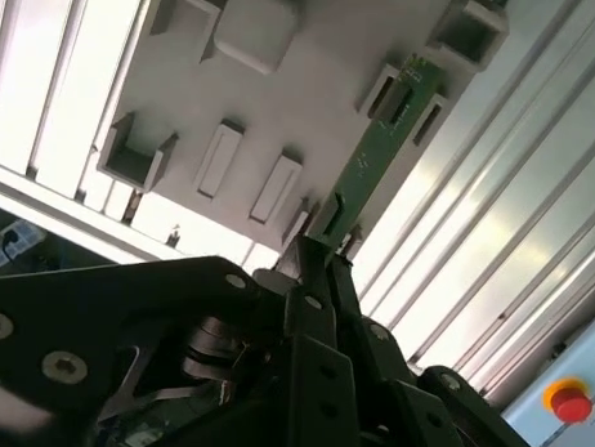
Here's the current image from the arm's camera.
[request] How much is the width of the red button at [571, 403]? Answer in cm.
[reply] roughly 3.0 centimetres
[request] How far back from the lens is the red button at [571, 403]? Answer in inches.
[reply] roughly 16.1 inches
